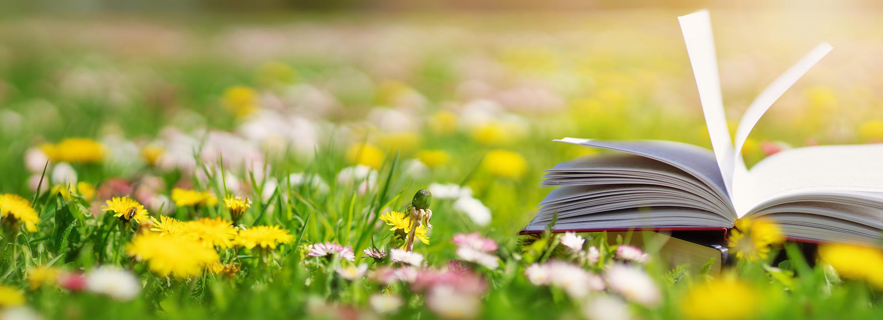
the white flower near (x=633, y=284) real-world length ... 3 cm
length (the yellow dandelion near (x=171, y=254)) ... 4 cm
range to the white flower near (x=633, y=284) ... 37 cm
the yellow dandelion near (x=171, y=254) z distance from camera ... 37 cm
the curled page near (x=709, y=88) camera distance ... 48 cm
